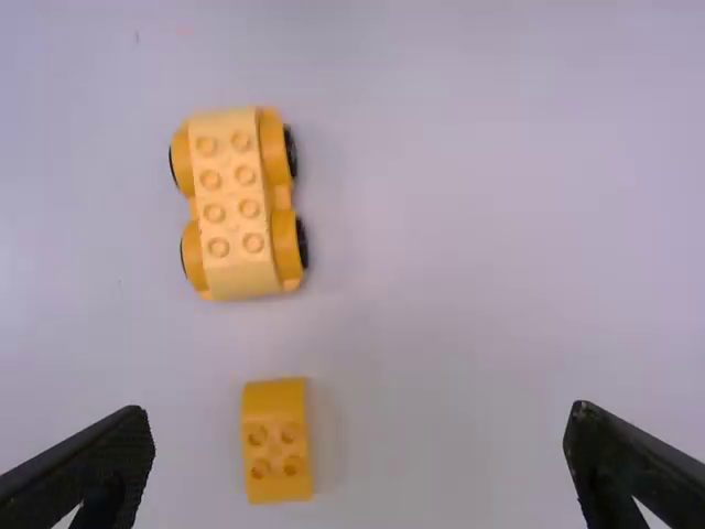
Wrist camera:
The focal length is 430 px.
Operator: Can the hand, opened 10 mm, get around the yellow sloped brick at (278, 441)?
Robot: no
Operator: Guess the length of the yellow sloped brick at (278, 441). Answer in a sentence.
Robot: The object referred to as the yellow sloped brick at (278, 441) is roughly 58 mm long.
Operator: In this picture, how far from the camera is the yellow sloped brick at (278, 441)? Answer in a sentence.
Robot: The image puts the yellow sloped brick at (278, 441) at a depth of 208 mm.
